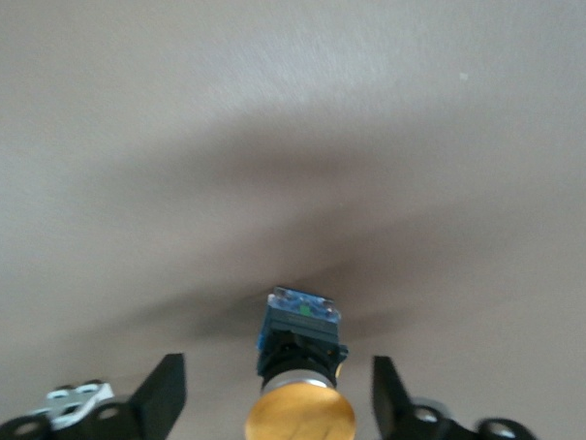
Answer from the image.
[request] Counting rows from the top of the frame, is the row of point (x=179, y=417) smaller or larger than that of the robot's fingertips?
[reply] The row number is larger for point (x=179, y=417).
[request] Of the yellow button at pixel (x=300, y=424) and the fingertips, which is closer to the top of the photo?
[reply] The fingertips are closer to the top edge than the yellow button at pixel (x=300, y=424).
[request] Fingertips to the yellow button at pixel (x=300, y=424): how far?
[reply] 3.8 centimeters in a straight line.
